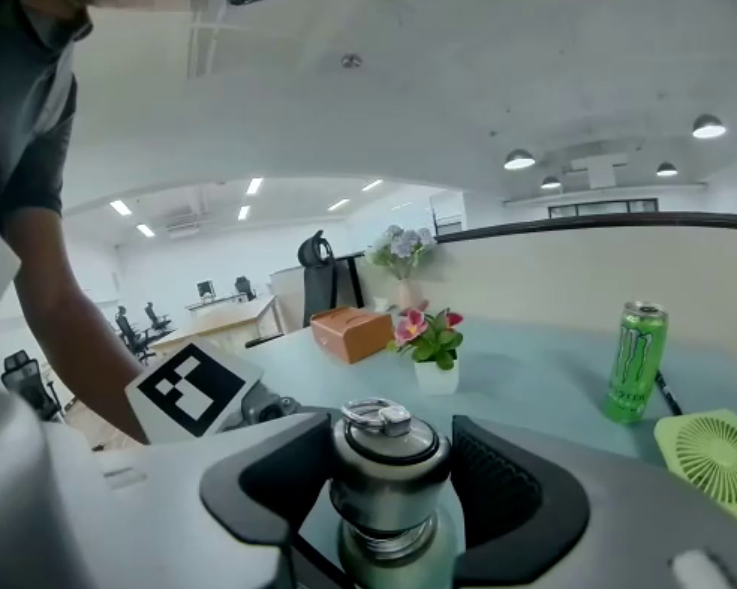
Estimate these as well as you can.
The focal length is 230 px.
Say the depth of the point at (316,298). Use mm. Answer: 1168 mm
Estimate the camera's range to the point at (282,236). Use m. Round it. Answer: 7.39 m
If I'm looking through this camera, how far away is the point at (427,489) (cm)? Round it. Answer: 7 cm
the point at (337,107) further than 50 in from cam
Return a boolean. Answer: True
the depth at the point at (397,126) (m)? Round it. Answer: 3.10 m
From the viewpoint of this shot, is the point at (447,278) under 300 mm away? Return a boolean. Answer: False
